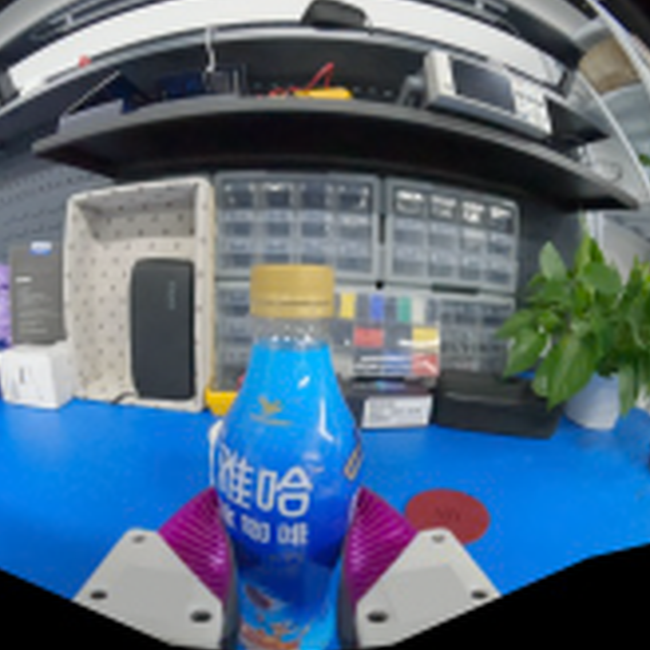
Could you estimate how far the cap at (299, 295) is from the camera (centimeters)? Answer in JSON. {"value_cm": 11.0}
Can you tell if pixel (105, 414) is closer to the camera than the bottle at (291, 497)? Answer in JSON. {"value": false}
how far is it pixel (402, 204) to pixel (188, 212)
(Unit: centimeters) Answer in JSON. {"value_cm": 35.9}
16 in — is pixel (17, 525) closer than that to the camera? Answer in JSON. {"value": true}
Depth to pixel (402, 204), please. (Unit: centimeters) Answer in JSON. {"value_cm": 56.0}
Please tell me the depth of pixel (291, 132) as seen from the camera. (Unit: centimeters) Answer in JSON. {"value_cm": 49.8}
